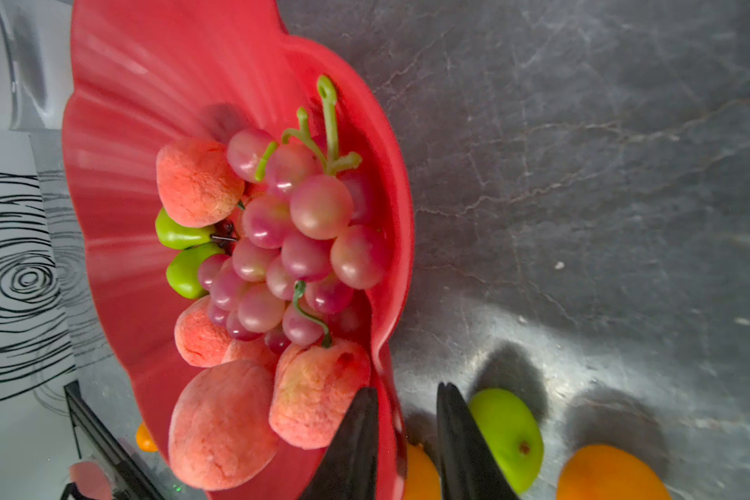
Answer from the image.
1. Should a hand pushing the orange @ (604, 474) toward the gripper rest on its right side, camera's view?
yes
2. If this photo were mirrored left to right, would the orange @ (604, 474) end up on the left half?
yes
